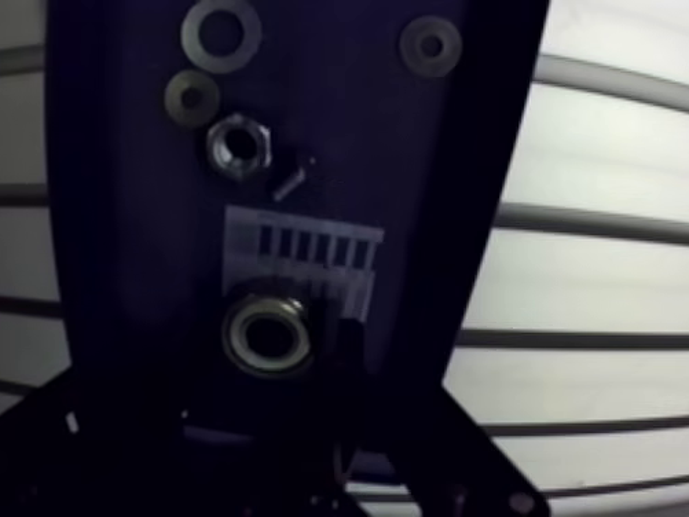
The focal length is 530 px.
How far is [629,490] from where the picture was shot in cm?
24.0

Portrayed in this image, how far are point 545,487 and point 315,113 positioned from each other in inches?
8.26

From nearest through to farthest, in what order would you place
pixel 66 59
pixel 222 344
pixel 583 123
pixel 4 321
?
1. pixel 66 59
2. pixel 583 123
3. pixel 222 344
4. pixel 4 321

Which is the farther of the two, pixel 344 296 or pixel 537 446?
pixel 537 446

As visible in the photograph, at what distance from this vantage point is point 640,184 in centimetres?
16.0

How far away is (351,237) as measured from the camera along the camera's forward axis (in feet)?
0.543

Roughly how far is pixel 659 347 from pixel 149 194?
0.209 m

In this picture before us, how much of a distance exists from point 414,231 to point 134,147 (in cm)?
9.3

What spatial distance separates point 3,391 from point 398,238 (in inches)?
8.23

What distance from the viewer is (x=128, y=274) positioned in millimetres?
176

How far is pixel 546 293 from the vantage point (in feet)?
0.594

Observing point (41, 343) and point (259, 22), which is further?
point (41, 343)

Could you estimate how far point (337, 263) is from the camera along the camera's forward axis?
0.170 meters

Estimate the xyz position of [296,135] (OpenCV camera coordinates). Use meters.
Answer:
(-0.014, -0.036, 0.151)

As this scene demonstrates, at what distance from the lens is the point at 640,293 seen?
18.0 centimetres

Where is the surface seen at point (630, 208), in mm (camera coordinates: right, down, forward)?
(99, -18, 164)

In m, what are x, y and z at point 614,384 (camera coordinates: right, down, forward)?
(0.116, 0.054, 0.201)

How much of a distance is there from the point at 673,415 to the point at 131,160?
26.0cm

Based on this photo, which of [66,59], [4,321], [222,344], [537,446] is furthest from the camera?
[537,446]

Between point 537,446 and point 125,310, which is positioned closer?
point 125,310

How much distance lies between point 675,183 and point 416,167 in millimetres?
95

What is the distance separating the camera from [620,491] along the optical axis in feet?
0.788

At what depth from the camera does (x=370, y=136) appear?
151 millimetres
